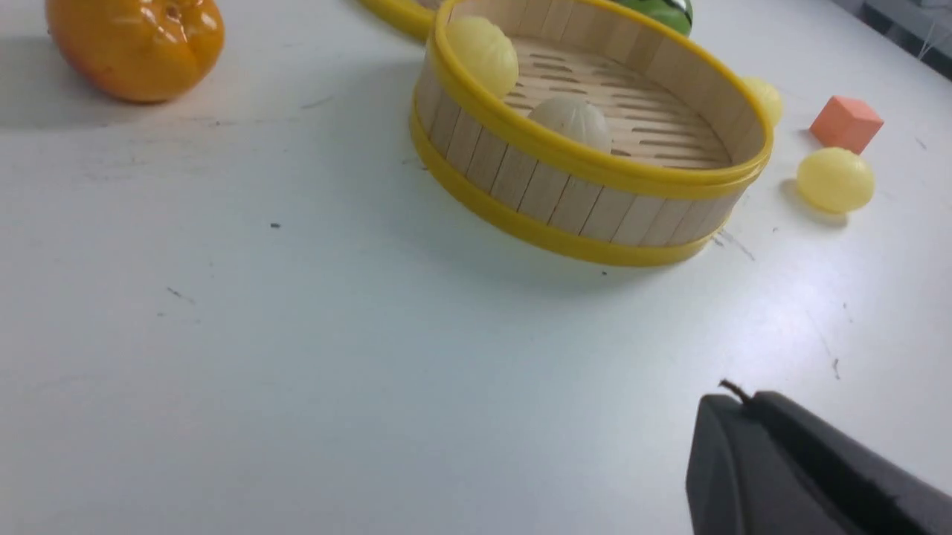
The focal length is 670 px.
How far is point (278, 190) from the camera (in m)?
0.353
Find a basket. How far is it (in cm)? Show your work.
Location: (629, 206)
Edges: (424, 64), (743, 191)
Apparent size = sqrt((743 - 424)**2 + (191 - 64)**2) = 343 px
Physical size ~ 19.6 cm
Distance from the camera = focal length * physical size / apparent size = 670 * 19.6 / 343 = 38.3 cm
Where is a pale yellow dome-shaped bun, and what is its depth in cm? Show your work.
Location: (834, 173)
Edges: (828, 211), (843, 149)
Apparent size = sqrt((843 - 828)**2 + (211 - 149)**2) = 64 px
Physical size ~ 4.7 cm
Distance from the camera = focal length * physical size / apparent size = 670 * 4.7 / 64 = 49.2 cm
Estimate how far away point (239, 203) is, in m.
0.337
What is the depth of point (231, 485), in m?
0.238
